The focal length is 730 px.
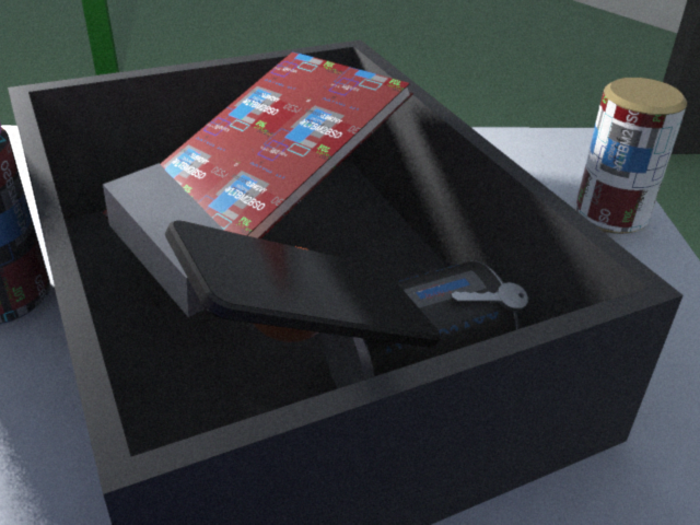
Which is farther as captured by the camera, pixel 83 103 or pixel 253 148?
pixel 83 103

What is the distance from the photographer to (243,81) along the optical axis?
63.3cm

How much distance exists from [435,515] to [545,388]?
0.096 m

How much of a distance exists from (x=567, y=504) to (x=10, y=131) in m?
0.649

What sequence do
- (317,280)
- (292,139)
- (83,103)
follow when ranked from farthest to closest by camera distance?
1. (83,103)
2. (292,139)
3. (317,280)

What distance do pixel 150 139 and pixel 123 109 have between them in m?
0.035

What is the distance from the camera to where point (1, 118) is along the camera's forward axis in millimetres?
2191

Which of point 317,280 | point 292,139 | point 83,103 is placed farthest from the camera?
point 83,103

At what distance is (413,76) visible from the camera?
2.536 m

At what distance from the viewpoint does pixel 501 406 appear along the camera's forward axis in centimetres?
37.0

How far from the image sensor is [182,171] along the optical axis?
532 millimetres

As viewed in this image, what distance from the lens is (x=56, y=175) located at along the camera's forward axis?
0.610 meters

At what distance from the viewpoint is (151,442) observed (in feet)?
1.465

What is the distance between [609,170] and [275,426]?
0.418 meters

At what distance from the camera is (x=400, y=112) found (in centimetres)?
60.5

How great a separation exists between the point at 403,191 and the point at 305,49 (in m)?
0.153

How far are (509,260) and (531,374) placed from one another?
0.157 m

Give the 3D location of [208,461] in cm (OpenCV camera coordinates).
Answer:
(-5.7, 8.0, 29.6)

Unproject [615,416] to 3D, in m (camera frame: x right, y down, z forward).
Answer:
(0.158, 0.092, 0.431)

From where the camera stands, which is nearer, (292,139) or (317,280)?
(317,280)

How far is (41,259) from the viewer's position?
53.7 centimetres

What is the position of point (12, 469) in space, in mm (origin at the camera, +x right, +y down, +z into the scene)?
(-197, 121, 433)

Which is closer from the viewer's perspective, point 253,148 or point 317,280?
point 317,280
